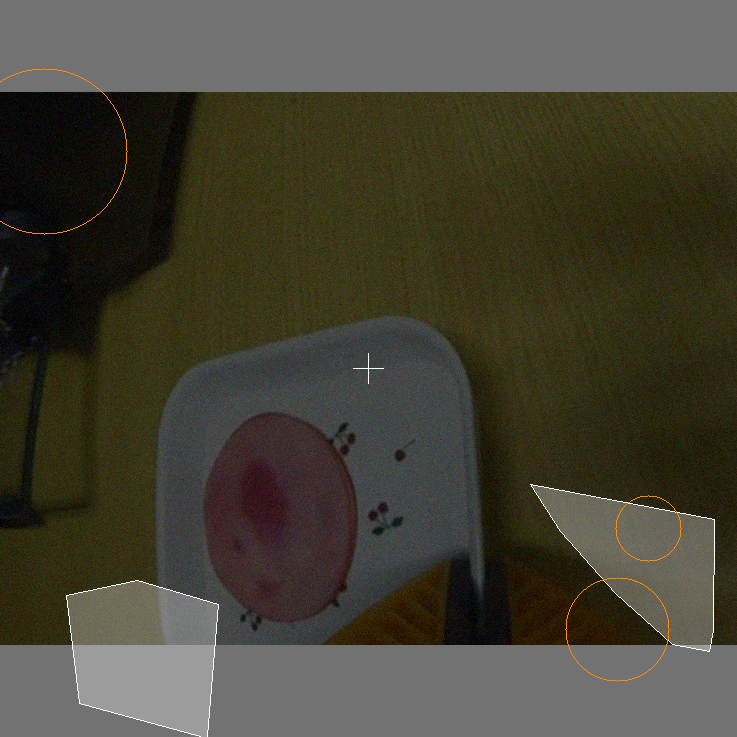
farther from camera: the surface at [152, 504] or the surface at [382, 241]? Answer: surface at [152, 504]
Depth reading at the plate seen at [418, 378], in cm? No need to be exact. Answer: 19
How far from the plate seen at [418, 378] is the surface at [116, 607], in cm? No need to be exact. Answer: 23
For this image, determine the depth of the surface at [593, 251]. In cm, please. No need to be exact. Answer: 18
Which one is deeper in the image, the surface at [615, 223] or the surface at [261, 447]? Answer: surface at [261, 447]
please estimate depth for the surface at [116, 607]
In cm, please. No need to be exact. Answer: 28
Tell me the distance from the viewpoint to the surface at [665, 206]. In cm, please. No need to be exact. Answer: 17
